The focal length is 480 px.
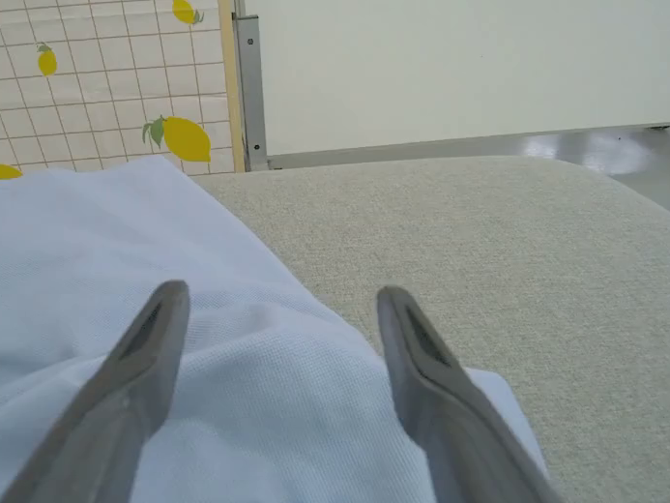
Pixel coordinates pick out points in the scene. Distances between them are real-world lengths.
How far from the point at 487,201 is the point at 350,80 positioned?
2.387 ft

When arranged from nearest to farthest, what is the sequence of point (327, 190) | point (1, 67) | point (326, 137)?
point (327, 190)
point (1, 67)
point (326, 137)

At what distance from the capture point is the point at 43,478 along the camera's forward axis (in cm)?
5.7

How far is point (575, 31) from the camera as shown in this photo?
1.053 metres

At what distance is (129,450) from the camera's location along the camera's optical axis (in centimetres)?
7.2

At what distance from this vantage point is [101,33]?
703 mm

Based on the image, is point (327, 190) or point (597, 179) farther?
point (597, 179)

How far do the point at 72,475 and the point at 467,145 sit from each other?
1.189 metres

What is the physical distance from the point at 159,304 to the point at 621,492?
18.4 centimetres

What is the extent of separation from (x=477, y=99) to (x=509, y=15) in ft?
0.557

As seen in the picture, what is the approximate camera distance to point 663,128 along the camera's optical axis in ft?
4.473

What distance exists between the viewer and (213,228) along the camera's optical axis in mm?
278

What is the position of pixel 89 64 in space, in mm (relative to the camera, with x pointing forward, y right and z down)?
(724, -398, -307)

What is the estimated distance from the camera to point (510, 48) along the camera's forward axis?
104.5cm

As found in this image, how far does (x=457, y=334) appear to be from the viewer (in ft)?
0.784

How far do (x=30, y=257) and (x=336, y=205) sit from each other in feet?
0.641

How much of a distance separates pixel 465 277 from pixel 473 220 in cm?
6.9

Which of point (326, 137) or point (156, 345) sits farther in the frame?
point (326, 137)

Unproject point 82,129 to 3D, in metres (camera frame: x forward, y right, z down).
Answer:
(0.780, -0.441, -0.216)

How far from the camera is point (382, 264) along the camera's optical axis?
0.278m

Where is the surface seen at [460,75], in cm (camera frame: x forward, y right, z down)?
(105.5, 26.3, -37.3)

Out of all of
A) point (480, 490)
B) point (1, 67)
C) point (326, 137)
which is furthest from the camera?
point (326, 137)

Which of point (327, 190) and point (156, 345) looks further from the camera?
point (327, 190)
